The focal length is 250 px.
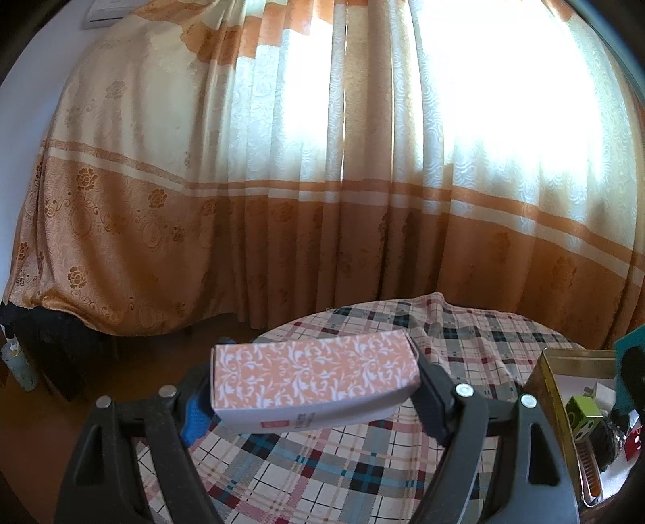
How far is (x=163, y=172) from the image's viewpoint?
782 millimetres

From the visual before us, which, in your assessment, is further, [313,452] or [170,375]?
[170,375]

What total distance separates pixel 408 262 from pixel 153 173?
94.0cm

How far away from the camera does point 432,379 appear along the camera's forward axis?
0.08m

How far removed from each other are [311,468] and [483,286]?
1.796 feet

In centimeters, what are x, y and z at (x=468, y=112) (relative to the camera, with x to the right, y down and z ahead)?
(34.5, -36.9, 38.5)

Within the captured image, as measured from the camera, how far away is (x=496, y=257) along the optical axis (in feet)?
1.50

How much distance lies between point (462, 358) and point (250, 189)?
95.1cm

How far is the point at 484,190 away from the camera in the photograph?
440mm

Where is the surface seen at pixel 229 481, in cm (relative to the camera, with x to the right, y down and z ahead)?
(-5.8, 13.8, 11.6)

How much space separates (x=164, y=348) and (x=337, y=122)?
1.25 meters

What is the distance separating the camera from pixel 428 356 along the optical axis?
0.25 m

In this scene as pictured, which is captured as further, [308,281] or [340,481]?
[308,281]

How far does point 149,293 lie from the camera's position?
828 millimetres

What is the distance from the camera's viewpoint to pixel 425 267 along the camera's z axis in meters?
0.57

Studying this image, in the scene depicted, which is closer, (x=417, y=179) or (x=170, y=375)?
(x=417, y=179)

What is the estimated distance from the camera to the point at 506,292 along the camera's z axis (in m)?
0.43

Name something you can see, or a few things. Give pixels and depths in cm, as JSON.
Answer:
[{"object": "orange floral box", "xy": [313, 373], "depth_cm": 8.0}, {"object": "checked tablecloth", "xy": [323, 476], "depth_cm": 13.1}]
